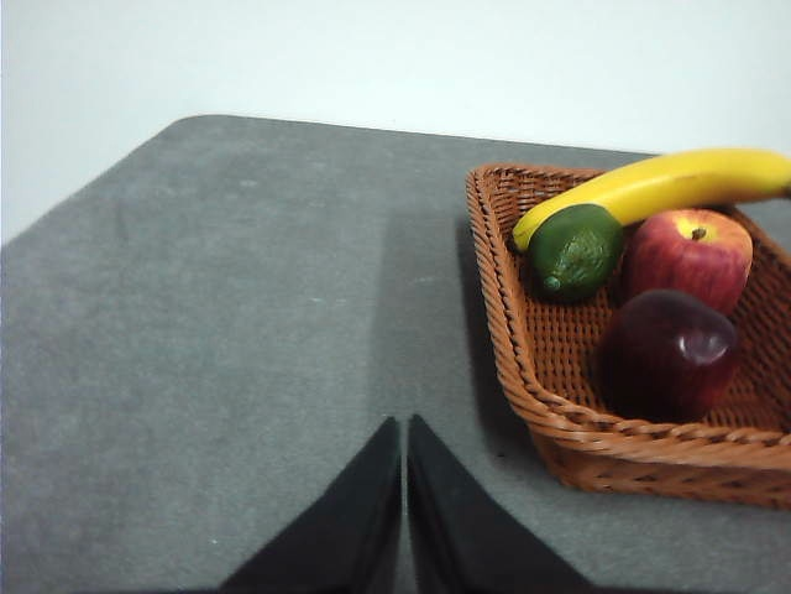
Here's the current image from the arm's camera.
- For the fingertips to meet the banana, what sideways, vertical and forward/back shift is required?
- right: 177 mm, up: 5 mm and forward: 298 mm
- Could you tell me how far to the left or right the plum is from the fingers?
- right: 117 mm
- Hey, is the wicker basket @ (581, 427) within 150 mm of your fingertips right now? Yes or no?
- yes
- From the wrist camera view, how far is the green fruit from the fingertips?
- around 253 mm
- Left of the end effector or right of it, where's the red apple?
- right
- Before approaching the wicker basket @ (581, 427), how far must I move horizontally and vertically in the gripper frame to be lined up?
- right: 65 mm and down: 49 mm
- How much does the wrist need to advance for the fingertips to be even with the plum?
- around 124 mm
